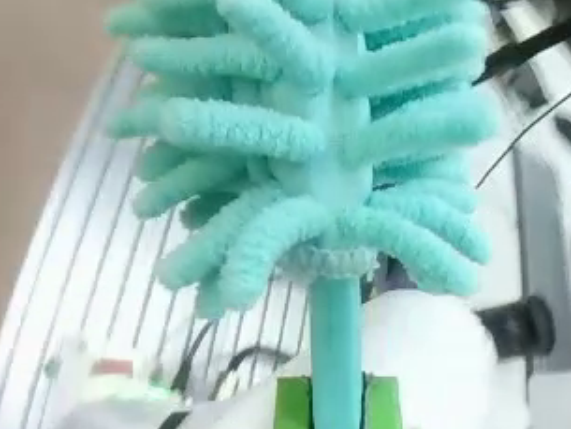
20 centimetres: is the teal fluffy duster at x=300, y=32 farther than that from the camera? No
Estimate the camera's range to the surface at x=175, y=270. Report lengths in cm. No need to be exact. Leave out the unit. 12
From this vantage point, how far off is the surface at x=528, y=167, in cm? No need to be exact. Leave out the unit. 111
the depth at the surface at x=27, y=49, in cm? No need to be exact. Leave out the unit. 54
